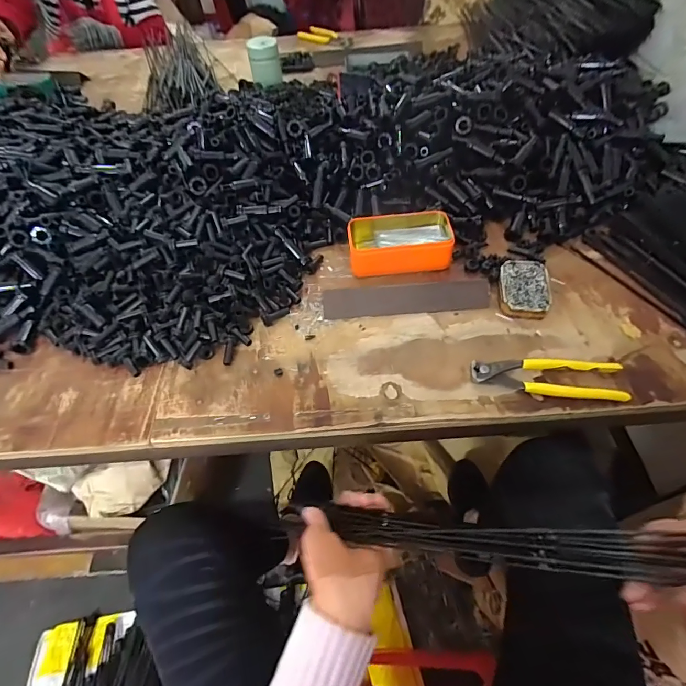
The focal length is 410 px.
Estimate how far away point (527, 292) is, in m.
0.539
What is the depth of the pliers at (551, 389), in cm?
47.6
